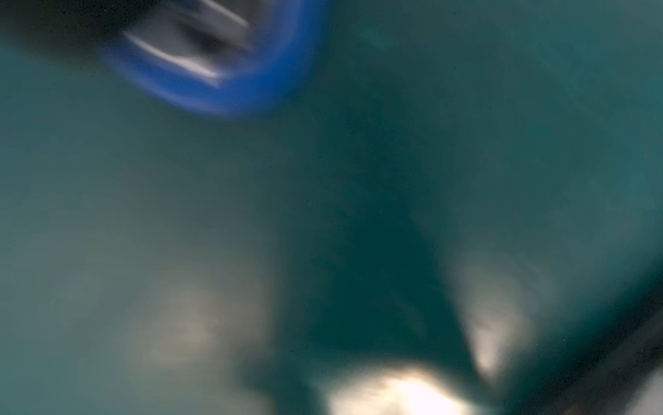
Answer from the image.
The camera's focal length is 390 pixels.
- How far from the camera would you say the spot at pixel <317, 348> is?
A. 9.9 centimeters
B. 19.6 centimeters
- A
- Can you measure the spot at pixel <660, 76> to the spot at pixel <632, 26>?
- 1.3 centimeters
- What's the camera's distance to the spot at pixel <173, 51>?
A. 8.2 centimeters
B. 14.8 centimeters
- A
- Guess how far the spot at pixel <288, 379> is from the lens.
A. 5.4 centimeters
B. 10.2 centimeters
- B
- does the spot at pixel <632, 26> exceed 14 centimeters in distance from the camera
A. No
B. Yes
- A
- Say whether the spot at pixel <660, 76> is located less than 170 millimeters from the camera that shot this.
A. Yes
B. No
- A
